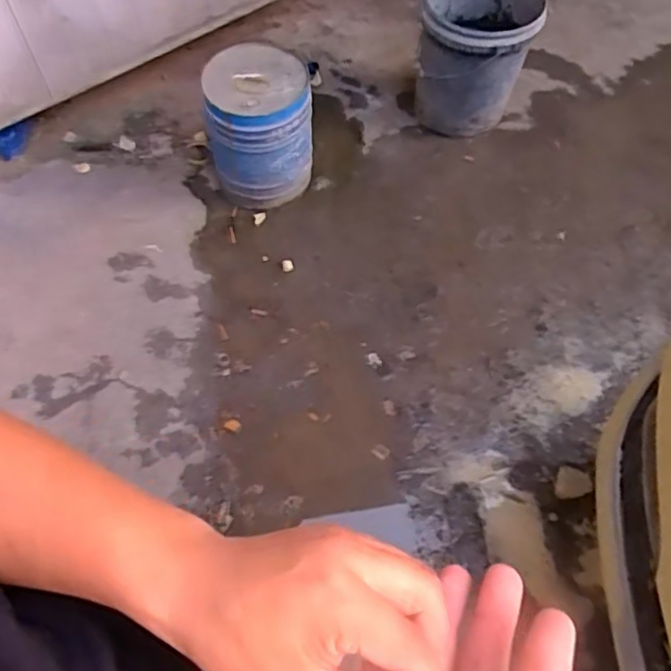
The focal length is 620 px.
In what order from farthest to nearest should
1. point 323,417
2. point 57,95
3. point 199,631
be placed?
point 57,95
point 323,417
point 199,631

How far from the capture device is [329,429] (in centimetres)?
147.5

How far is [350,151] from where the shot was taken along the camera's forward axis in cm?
187.7

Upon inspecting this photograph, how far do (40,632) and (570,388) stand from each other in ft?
4.601

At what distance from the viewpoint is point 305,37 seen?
7.233 feet

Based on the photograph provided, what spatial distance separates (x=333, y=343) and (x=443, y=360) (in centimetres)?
27.1

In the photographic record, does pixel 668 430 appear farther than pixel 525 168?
No

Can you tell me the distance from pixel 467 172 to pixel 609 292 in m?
0.524

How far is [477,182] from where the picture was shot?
1821 millimetres

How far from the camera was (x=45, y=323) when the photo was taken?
143.6cm

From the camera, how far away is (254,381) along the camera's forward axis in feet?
4.927

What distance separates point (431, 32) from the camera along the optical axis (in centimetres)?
165.7

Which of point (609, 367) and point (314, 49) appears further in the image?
point (314, 49)

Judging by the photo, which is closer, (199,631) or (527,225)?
(199,631)

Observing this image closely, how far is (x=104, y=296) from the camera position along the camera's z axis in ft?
4.972

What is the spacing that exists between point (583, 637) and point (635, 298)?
83.8 cm

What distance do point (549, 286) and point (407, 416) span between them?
546mm

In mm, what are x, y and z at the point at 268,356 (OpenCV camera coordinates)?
(-169, 49, 1538)

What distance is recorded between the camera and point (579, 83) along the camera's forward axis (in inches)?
83.41

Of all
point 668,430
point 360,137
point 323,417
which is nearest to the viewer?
point 668,430

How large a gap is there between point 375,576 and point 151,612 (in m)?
0.100

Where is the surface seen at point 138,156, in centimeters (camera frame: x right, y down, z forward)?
(-60.6, -55.2, 182.0)

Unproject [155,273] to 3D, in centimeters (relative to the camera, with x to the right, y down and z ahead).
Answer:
(-47.5, -16.4, 159.1)
